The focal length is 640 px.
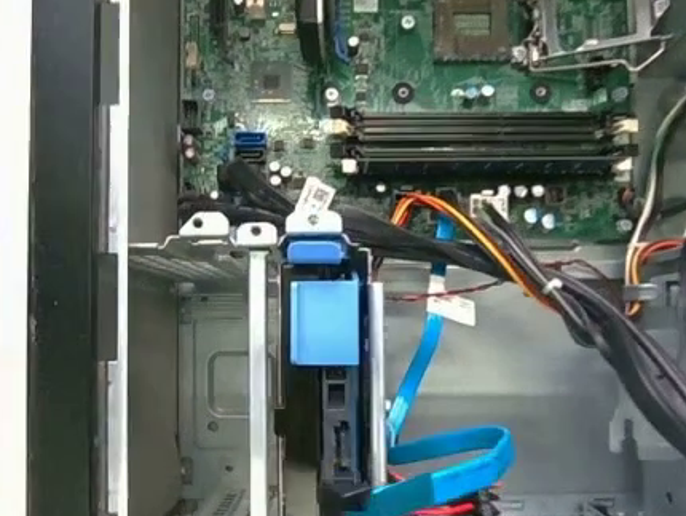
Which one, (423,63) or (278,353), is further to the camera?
(423,63)

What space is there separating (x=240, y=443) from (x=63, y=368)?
0.588 feet

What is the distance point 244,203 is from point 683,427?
204mm

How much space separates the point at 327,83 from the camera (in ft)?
1.149

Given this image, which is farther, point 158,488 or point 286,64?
point 286,64

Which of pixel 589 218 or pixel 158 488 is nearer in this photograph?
pixel 158 488

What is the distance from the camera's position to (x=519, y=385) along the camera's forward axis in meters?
0.351

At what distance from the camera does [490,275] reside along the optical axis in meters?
0.292

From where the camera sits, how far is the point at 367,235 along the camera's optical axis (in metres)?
0.276

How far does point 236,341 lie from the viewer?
34.9 centimetres

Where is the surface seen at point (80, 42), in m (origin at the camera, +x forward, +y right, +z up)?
(0.187, -0.076, 0.063)

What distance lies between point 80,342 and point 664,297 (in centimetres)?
26.0

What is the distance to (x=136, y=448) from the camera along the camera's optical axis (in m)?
0.260

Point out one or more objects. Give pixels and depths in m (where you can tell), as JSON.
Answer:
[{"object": "flat blue ribbon-like data cable", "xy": [458, 478]}, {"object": "disk", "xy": [326, 392], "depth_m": 0.198}, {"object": "green motherboard", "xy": [473, 55], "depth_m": 0.351}]

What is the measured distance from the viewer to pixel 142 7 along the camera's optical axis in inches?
11.20

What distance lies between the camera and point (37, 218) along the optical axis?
0.596ft

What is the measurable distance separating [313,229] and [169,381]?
171mm

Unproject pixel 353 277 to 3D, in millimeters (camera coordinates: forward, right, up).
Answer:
(203, 3, -6)
